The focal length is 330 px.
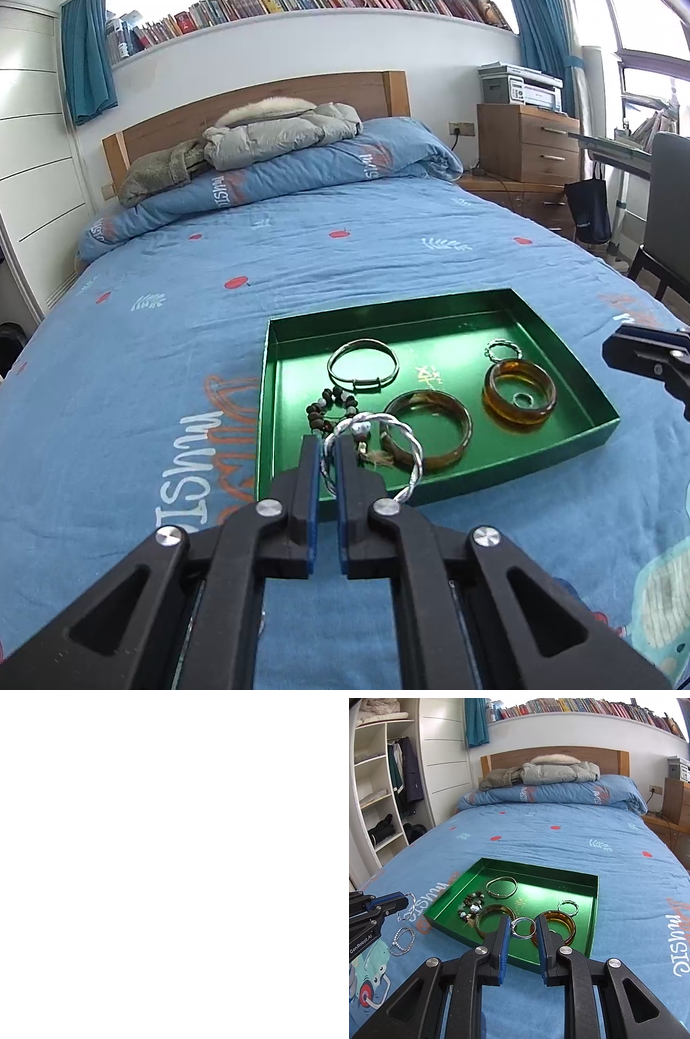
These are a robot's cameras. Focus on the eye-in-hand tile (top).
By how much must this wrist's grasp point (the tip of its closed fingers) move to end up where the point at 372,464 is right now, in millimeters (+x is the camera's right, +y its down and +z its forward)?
(29, 51, 108)

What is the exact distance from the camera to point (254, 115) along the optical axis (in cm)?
100.7

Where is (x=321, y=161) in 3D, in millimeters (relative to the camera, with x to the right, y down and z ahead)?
(-77, -659, 1040)

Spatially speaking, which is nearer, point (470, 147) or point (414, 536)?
point (414, 536)

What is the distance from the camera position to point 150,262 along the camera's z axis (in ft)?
2.36

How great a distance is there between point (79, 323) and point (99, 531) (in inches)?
20.95

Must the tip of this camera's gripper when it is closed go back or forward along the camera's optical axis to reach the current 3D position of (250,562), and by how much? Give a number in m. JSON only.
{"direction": "back", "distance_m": 0.073}

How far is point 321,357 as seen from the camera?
1.135 feet

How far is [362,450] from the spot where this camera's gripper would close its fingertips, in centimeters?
12.2

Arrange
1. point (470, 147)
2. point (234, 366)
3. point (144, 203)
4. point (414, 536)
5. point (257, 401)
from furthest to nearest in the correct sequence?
point (470, 147)
point (144, 203)
point (234, 366)
point (257, 401)
point (414, 536)

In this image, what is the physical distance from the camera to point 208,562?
60mm

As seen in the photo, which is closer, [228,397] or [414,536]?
[414,536]

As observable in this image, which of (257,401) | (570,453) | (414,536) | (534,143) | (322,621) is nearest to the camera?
(414,536)

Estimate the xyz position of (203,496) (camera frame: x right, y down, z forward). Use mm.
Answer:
(-113, 122, 224)

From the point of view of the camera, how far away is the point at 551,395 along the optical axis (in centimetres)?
25.5

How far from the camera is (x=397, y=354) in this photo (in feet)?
1.11

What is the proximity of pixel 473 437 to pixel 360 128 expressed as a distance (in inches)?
49.62

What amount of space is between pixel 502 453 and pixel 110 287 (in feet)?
2.78

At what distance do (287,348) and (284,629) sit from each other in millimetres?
280

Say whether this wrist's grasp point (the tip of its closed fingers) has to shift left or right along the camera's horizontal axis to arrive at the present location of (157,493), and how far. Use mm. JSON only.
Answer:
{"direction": "left", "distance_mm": 154}

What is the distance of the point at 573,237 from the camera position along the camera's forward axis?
155.0 centimetres

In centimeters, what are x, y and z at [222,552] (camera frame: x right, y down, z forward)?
(-2.7, 4.6, 5.8)

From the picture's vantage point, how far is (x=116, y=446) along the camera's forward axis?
270mm

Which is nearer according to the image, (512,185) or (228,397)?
(228,397)

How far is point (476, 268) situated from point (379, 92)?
4.516 feet

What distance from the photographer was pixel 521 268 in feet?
1.58

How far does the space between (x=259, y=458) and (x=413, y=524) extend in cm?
16.9
